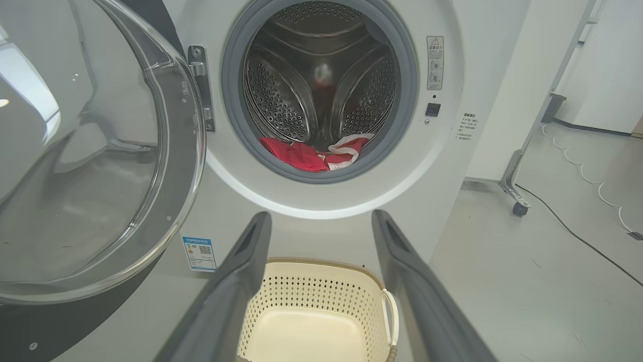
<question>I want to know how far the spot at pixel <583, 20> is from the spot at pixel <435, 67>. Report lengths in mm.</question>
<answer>819 millimeters.</answer>
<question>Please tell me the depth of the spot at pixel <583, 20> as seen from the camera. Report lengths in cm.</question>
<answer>74.5 centimeters.</answer>
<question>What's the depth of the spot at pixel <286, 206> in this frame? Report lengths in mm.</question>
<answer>505 millimeters.</answer>
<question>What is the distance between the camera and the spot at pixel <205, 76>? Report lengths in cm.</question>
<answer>38.5 centimeters.</answer>
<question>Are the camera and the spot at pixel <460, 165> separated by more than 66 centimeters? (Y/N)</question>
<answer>N.</answer>
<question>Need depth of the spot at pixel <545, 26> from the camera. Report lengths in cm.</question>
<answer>78.0 centimeters.</answer>
